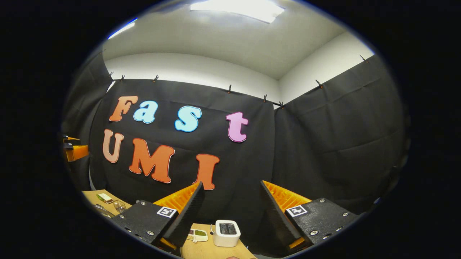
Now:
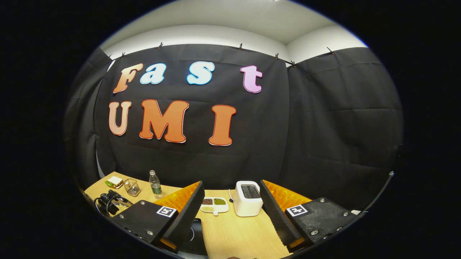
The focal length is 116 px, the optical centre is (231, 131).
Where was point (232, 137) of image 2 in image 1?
[215, 183]
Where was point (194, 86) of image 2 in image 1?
[181, 132]
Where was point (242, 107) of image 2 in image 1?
[226, 156]
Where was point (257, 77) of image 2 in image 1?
[242, 124]
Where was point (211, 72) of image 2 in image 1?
[197, 119]
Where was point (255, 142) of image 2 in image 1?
[237, 188]
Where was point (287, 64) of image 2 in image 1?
[275, 106]
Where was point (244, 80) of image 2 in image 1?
[229, 129]
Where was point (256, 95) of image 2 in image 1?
[241, 144]
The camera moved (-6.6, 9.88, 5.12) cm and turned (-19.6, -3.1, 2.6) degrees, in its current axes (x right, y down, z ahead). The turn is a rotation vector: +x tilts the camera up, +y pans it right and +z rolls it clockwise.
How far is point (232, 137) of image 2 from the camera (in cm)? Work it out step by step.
Match in image 1: (215, 183)
Lens distortion: too large to triangulate
Depth by eye ≈ 75.2 cm
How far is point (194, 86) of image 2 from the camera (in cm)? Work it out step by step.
Match in image 1: (181, 132)
Lens distortion: too large to triangulate
Depth by eye ≈ 64.1 cm
